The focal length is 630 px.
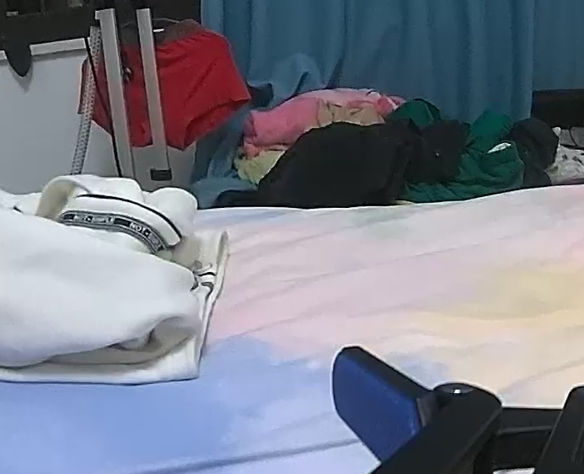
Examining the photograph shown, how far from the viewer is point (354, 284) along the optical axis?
23.58 inches

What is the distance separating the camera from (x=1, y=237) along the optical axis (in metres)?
0.46

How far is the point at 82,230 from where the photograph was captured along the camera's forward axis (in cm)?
51.1

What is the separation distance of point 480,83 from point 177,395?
158.3 centimetres

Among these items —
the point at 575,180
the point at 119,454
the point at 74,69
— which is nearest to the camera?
the point at 119,454

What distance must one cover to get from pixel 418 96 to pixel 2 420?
1600mm

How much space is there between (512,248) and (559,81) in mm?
1352

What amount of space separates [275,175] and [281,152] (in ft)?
0.57

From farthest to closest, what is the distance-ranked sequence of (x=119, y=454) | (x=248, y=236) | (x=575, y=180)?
(x=575, y=180) > (x=248, y=236) > (x=119, y=454)

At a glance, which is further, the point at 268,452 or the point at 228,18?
the point at 228,18

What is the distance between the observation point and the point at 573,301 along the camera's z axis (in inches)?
21.54

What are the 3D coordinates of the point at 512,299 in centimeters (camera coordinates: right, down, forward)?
(20.9, 5.8, 56.1)

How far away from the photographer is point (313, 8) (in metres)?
1.69

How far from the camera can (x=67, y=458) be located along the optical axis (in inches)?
14.30

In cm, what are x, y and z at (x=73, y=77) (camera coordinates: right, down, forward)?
(-65.7, -49.1, 178.6)

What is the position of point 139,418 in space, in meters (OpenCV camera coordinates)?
(-0.100, 0.125, 0.404)

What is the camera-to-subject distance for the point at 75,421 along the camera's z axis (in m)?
0.40

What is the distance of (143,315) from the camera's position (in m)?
0.45

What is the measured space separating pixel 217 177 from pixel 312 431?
50.46 inches

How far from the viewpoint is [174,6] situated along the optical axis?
173.0cm

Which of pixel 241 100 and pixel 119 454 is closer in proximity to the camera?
pixel 119 454

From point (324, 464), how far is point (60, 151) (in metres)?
1.71
